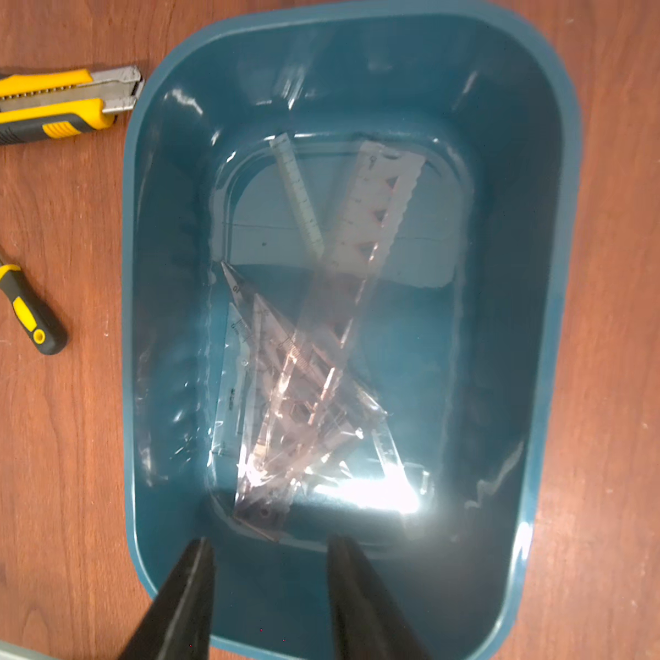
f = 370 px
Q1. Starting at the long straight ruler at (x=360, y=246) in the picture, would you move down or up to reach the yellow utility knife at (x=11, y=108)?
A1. Up

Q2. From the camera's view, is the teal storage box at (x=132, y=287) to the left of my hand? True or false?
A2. True

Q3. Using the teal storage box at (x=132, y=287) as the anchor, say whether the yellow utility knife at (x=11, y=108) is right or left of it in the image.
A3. Left

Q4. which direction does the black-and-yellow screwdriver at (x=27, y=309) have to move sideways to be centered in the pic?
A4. Right

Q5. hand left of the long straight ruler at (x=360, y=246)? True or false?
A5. True

